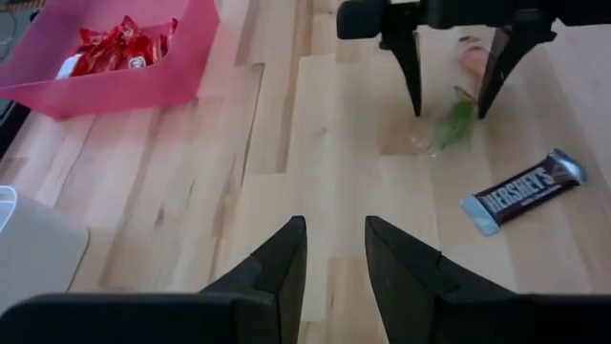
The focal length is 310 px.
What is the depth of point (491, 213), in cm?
23.2
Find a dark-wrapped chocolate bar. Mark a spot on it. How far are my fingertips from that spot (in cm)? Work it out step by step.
Where the fingertips would meet: pixel (336, 229), depth ≈ 11.0 cm
Dark-wrapped chocolate bar: pixel (510, 199), depth ≈ 23.1 cm
Forward = object depth - fingertip depth = 23.1 - 11.0 = 12.1 cm
Right of the fingertips ≈ 14.2 cm
Down from the fingertips ≈ -0.1 cm
Straight-line distance = √(forward² + right² + down²) = √(12.1² + 14.2² + (-0.1)²) = 18.7 cm
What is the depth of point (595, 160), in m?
0.236
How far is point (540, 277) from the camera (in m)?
0.210
